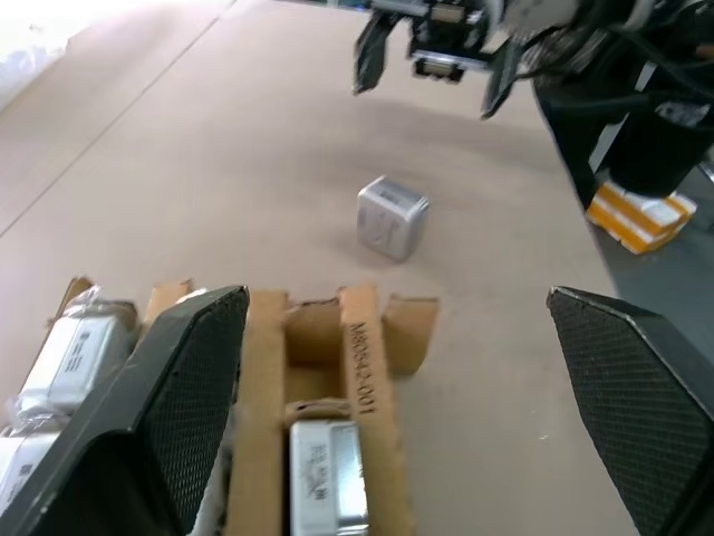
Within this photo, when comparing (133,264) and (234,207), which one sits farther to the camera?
(234,207)

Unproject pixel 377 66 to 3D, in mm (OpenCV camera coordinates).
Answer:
(14, -139, 298)

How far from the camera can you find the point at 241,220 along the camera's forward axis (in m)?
0.274

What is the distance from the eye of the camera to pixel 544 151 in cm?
36.7

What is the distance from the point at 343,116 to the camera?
37.2cm

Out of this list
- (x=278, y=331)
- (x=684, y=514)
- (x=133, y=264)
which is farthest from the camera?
(x=133, y=264)

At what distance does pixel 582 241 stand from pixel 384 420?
0.210 meters

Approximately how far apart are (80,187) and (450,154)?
265mm

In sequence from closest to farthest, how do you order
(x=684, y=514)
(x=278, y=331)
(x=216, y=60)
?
(x=684, y=514) → (x=278, y=331) → (x=216, y=60)

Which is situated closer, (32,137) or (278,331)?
(278,331)

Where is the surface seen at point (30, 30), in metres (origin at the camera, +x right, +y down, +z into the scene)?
(-0.273, -0.200, 0.363)

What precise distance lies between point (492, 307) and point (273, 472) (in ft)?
0.501

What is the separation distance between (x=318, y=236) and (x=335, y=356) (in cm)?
9.8

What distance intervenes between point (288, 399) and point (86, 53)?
409mm

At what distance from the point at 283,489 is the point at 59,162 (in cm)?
27.6

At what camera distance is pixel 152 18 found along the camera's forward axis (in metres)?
0.483

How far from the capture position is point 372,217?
25.4 centimetres

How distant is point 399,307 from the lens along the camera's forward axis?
0.187 meters

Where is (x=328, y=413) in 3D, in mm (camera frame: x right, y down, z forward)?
(-10, 51, 155)

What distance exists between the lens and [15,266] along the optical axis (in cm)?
22.9

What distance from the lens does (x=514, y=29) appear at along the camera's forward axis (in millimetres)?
282

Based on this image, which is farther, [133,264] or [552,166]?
[552,166]

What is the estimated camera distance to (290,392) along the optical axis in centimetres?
18.5
